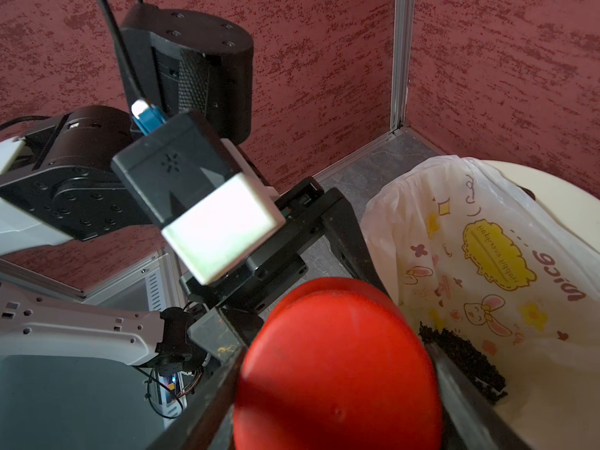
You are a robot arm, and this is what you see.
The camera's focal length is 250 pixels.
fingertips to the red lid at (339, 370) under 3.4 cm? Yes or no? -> Yes
